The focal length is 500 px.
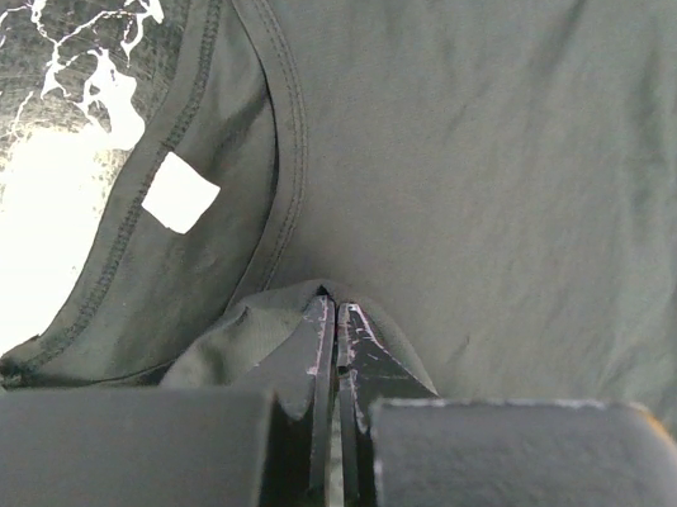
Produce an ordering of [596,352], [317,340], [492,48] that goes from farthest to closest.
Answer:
[596,352] > [492,48] > [317,340]

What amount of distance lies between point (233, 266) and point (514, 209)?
158 millimetres

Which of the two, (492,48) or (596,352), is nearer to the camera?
(492,48)

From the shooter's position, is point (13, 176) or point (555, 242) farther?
point (555, 242)

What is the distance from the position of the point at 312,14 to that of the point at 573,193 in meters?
0.180

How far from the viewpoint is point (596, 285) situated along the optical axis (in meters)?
0.310

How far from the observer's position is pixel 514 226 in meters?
0.280

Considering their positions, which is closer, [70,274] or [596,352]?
[70,274]

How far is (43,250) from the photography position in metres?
0.208

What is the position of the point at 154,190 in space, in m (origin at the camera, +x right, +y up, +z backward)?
(-0.080, 0.027, -0.216)

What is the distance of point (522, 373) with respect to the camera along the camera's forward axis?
307mm

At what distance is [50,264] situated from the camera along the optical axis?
210mm

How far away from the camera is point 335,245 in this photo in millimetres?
248

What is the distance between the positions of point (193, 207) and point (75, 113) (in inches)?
2.35

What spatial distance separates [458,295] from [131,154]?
183 mm

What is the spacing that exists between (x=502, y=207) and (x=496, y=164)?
0.025 meters

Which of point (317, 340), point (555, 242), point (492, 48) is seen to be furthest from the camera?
point (555, 242)

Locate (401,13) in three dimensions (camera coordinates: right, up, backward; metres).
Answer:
(0.030, 0.114, -0.231)

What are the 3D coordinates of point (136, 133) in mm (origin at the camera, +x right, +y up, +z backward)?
(-85, 51, -208)

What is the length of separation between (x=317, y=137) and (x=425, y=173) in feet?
0.198

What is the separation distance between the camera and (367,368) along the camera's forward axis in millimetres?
93

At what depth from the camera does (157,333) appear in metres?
0.228

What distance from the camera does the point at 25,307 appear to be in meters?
0.211
